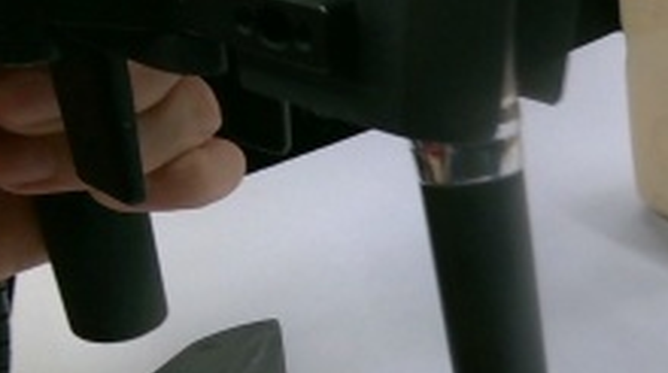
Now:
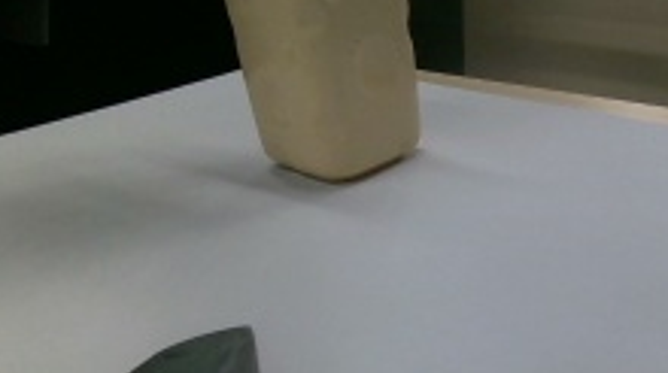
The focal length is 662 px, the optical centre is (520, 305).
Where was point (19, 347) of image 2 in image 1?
out of view
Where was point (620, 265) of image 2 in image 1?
out of view
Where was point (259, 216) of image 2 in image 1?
[639, 301]
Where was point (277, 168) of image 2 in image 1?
[651, 214]
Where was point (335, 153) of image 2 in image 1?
out of view
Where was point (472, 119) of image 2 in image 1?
out of view
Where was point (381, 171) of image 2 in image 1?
out of view
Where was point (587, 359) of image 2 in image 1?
out of view
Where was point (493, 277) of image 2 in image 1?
out of view
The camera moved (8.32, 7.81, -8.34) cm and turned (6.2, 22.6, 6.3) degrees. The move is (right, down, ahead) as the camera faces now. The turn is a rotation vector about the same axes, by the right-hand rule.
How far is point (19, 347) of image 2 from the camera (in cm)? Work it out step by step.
Match in image 1: out of view, so can't triangulate
Depth by eye ≈ 26.6 cm
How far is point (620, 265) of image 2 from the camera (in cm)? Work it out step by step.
Match in image 1: out of view, so can't triangulate
Depth by eye ≈ 30.2 cm
